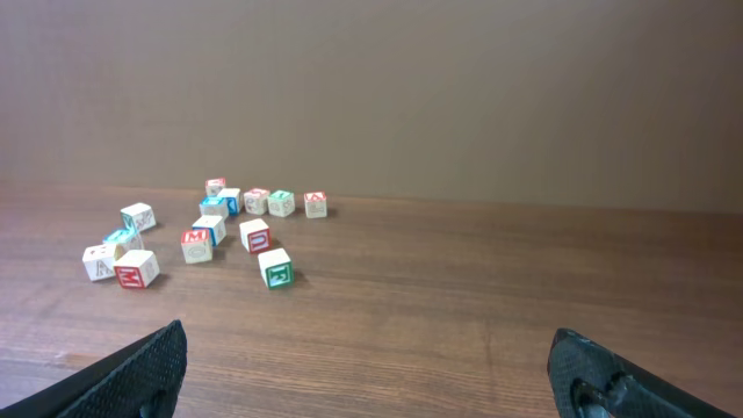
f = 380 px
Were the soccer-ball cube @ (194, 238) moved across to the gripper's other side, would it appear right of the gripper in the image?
yes

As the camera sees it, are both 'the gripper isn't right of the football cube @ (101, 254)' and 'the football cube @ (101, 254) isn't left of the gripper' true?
no

